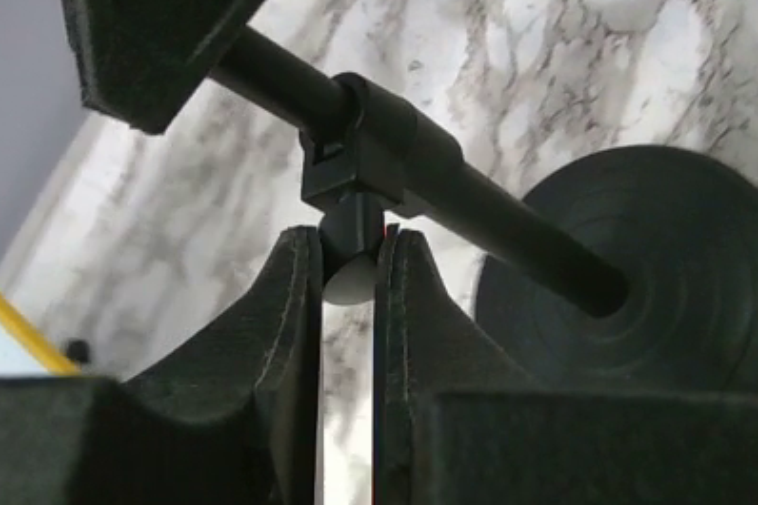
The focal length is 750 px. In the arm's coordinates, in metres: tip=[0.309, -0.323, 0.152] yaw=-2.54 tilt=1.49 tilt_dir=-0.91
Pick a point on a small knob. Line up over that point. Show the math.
Small knob: pixel (351, 267)
Where the gripper would land: (359, 250)
Error right in the image ≈ 0.006 m
Error up in the image ≈ -0.009 m
Image right, in the arm's axes = (cos(yaw), sin(yaw)) = (cos(-2.54), sin(-2.54)) = (-0.824, -0.566)
Image up, in the arm's axes = (-sin(yaw), cos(yaw)) = (0.566, -0.824)
Move = error right * image right + error up * image up = 0.006 * (-0.824, -0.566) + (-0.009) * (0.566, -0.824) = (-0.010, 0.004) m
New position = tip + move = (0.309, -0.323) + (-0.010, 0.004) = (0.299, -0.319) m
Length of the move = sqrt((-0.010)^2 + 0.004^2) = 0.011 m
Lined up before the move (within 0.02 m)? 0.011 < 0.02, so yes
